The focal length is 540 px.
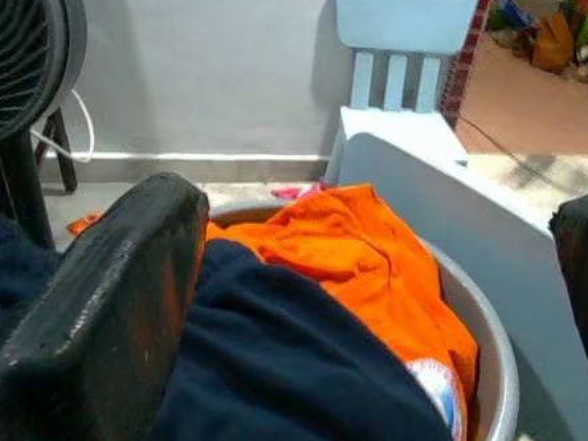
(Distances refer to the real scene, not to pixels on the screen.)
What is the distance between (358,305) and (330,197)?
0.423 ft

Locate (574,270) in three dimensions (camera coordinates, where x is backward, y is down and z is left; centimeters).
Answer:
(-9.2, 0.9, -5.0)

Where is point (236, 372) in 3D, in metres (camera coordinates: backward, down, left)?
(-0.314, 0.087, 0.032)

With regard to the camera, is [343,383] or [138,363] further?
[343,383]

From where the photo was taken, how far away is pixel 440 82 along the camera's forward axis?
4.772 ft

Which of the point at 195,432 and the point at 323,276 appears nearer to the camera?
the point at 195,432

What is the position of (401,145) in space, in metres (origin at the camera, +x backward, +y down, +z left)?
(-0.555, -0.080, -0.115)

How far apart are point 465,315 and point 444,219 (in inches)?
4.02

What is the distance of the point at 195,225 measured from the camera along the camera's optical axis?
9.7 cm

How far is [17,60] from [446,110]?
1235mm

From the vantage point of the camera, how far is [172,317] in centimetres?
9.1

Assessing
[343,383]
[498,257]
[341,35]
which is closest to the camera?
[343,383]

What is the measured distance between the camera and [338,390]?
321mm

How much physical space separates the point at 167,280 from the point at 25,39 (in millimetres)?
536

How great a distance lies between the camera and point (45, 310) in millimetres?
65

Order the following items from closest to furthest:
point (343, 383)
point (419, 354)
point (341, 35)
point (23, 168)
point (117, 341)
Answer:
point (117, 341)
point (343, 383)
point (419, 354)
point (23, 168)
point (341, 35)

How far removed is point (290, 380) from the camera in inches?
12.47

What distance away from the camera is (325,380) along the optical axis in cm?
32.3

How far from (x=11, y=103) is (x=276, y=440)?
447 mm

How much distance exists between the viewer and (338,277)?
1.507 feet

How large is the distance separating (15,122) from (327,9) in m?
0.972

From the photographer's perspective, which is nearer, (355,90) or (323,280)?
(323,280)

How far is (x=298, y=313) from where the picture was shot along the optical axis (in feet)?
1.211
